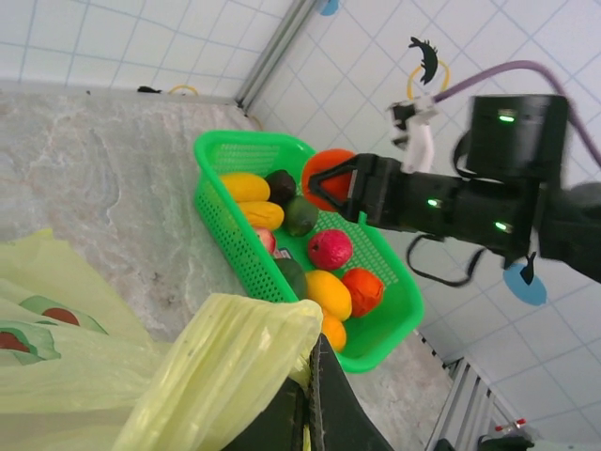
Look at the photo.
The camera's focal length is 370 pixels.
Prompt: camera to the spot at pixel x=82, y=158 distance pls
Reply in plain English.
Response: Looks like 0.474 metres.

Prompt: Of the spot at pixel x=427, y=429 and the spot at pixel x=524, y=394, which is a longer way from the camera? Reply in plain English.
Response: I'd go with the spot at pixel x=524, y=394.

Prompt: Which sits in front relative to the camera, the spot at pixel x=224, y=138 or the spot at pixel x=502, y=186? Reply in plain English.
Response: Looks like the spot at pixel x=502, y=186.

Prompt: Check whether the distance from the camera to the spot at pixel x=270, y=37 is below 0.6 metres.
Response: no

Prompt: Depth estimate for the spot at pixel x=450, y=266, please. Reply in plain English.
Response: It's 0.699 metres away.

